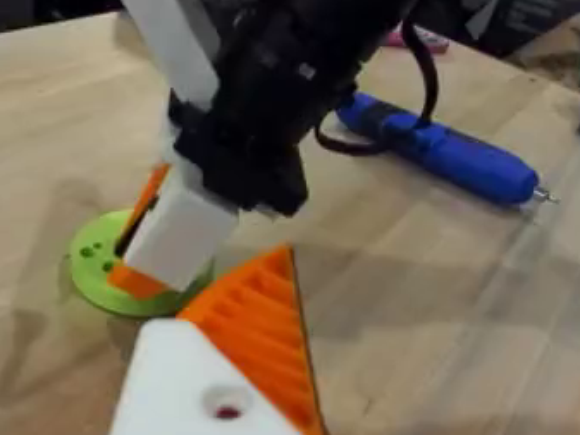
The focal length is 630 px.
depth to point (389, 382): 0.374m
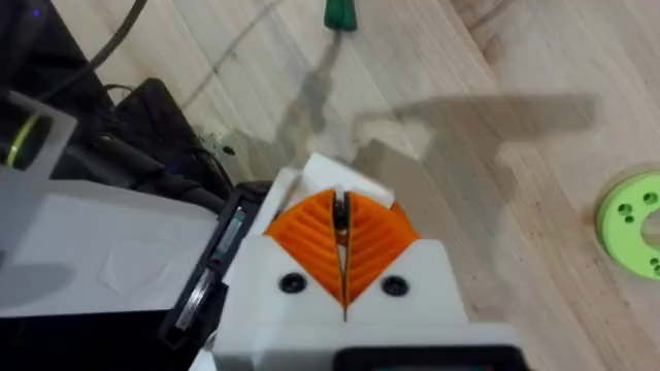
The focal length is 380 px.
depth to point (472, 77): 0.336m
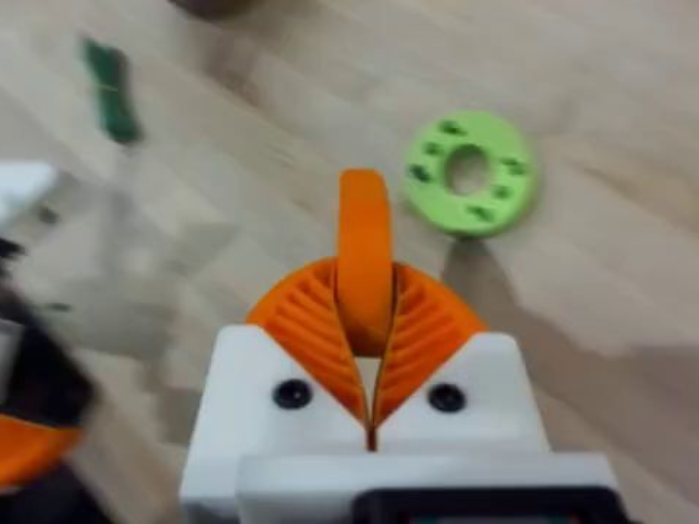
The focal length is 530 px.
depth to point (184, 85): 0.494m
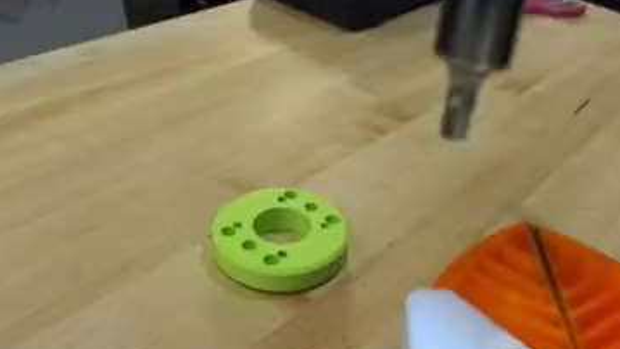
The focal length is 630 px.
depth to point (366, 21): 0.759m
